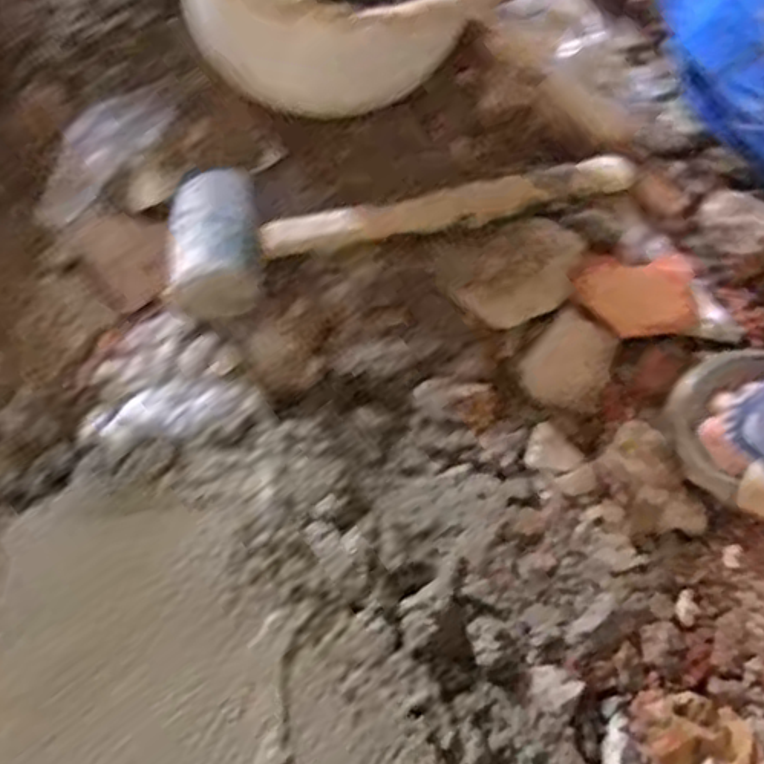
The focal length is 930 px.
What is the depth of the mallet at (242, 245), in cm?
62.0
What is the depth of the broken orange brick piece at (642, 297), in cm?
62.5
